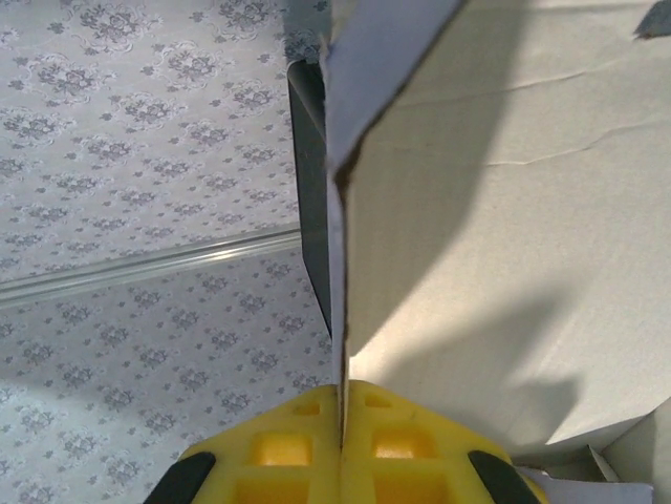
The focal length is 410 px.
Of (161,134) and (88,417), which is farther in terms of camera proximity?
(88,417)

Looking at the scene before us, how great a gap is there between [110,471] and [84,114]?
22.14 inches

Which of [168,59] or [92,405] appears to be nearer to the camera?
[168,59]

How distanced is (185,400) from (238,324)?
16.2 centimetres

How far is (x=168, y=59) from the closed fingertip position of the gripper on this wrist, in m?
0.468

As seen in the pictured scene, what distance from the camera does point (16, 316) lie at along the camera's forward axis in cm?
75.8

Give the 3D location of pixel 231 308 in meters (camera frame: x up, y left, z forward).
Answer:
(-0.109, 0.208, 0.806)

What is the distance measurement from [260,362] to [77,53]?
55.4 centimetres

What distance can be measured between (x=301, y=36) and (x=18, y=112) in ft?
1.078

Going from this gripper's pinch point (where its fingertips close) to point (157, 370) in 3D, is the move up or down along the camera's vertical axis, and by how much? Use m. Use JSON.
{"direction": "down", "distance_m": 0.179}

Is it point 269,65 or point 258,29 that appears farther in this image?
point 269,65

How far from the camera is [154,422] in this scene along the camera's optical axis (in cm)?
70.6

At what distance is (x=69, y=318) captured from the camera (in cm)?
76.7

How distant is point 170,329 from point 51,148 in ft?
1.269

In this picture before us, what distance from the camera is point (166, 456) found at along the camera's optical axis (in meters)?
0.685

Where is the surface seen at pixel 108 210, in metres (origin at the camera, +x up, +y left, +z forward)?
(0.067, 0.366, 0.651)

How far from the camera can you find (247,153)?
0.621 meters

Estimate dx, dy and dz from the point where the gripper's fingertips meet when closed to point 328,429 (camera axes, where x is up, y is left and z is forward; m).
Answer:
(0.004, 0.002, -0.022)

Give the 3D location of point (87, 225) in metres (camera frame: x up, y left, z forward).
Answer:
(0.045, 0.411, 0.669)

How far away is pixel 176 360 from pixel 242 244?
0.844 ft

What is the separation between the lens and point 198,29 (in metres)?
0.425

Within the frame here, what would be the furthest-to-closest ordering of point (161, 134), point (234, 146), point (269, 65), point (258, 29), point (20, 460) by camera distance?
1. point (20, 460)
2. point (234, 146)
3. point (161, 134)
4. point (269, 65)
5. point (258, 29)

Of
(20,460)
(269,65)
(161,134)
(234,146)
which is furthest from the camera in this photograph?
(20,460)

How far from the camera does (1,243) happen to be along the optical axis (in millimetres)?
648

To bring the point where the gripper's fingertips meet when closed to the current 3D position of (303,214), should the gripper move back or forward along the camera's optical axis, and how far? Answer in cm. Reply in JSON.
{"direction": "forward", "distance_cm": 42.6}

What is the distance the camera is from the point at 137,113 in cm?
50.0

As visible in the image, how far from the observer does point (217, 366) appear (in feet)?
2.480
